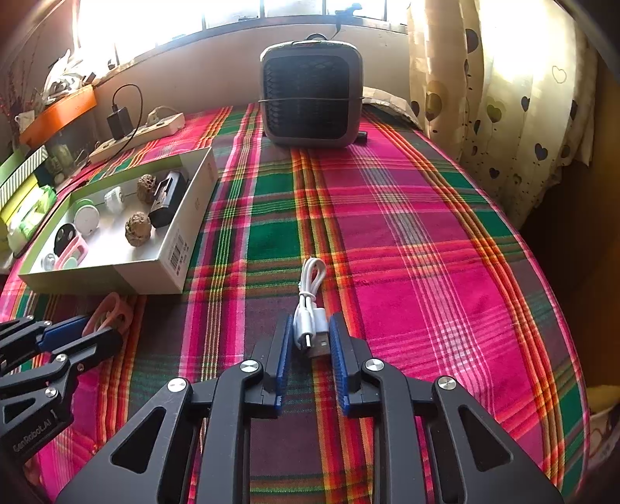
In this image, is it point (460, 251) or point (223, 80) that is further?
point (223, 80)

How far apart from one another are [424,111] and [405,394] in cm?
42.9

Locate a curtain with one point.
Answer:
[503, 97]

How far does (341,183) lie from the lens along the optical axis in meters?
0.214

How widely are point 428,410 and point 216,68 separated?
2.115ft

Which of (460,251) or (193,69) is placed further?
(193,69)

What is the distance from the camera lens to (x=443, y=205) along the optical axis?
19.5 centimetres

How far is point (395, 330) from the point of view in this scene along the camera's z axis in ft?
0.409

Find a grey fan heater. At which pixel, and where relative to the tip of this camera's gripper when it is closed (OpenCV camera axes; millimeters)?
[312, 97], offset (3, -208, 80)

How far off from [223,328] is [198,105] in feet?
1.881

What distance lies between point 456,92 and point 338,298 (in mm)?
383

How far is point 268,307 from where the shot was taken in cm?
13.6

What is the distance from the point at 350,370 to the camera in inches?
3.00

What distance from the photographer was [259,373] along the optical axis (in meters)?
0.075

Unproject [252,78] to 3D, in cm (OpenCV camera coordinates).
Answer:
(-12.6, -41.5, 42.0)

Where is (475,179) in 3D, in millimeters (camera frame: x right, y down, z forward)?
(513, -246, 568)

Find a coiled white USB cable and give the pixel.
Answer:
(312, 275)

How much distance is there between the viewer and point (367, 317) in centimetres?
13.1

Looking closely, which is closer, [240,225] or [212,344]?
[212,344]

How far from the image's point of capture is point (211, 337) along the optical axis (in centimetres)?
12.4
